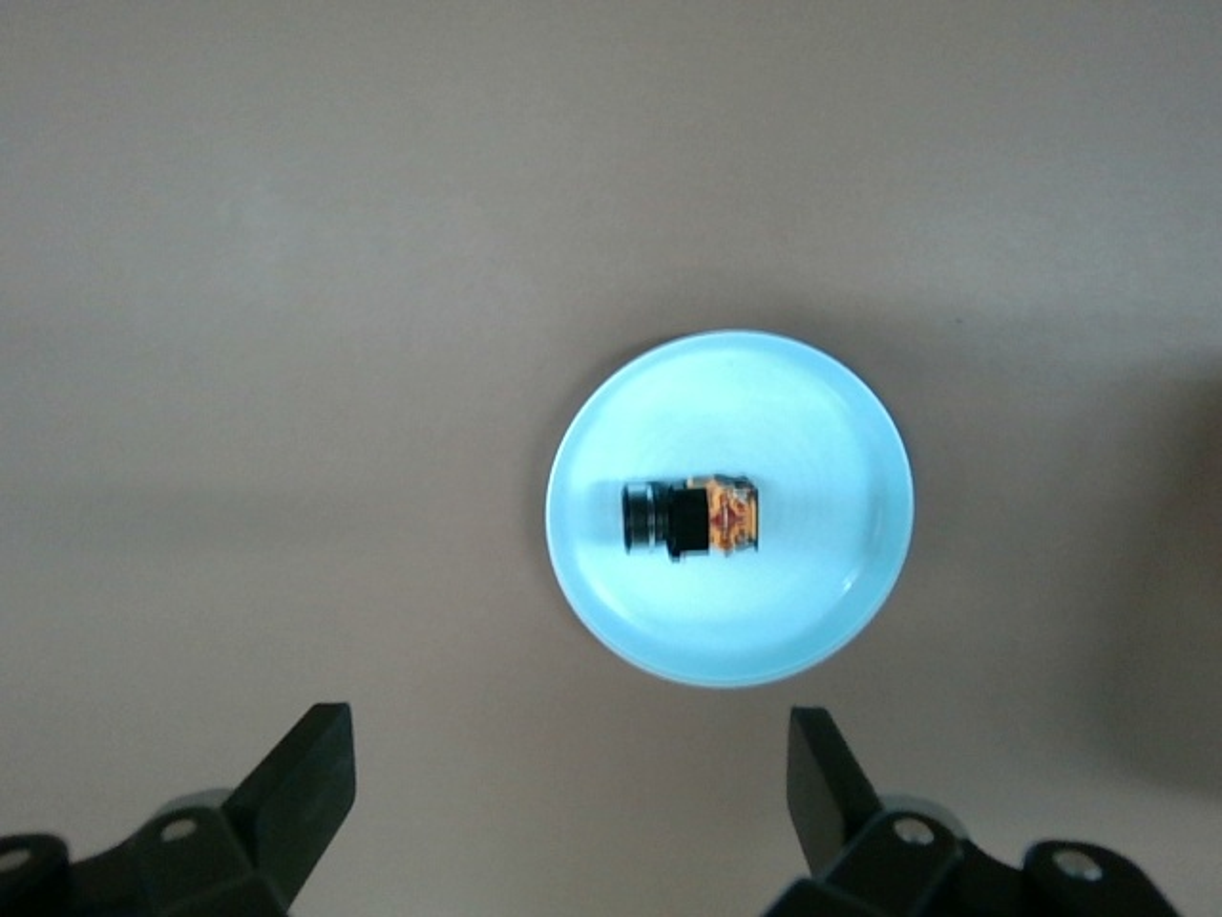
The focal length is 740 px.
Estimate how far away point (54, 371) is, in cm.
37.2
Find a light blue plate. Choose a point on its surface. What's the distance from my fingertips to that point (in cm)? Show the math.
Where the fingertips would meet: at (570, 746), depth ≈ 16.4 cm
Light blue plate: at (757, 405), depth ≈ 37.4 cm
Forward = object depth − fingertip depth = 37.4 − 16.4 = 21.0 cm
Right of the fingertips ≈ 8.1 cm
Down from the fingertips ≈ -9.3 cm
Distance = √(forward² + right² + down²) = √(21.0² + 8.1² + (-9.3)²) = 24.4 cm
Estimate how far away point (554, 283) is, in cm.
36.6
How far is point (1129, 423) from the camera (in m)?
0.38
